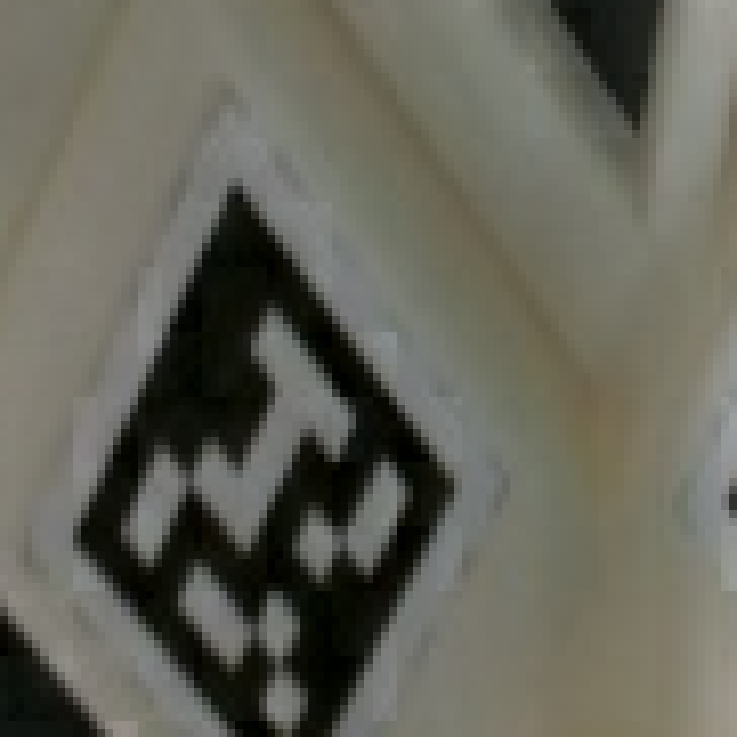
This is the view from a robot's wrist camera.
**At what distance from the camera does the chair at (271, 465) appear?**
Estimated at 3.9 inches.

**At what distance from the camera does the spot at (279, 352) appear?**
Estimated at 3.8 inches.

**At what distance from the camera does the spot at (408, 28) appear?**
Estimated at 4.0 inches.

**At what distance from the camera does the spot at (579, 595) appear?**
Estimated at 3.9 inches.

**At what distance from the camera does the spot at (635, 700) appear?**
Estimated at 3.9 inches.

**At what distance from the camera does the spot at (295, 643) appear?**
Estimated at 4.0 inches.

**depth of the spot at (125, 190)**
It's about 3.8 inches away.

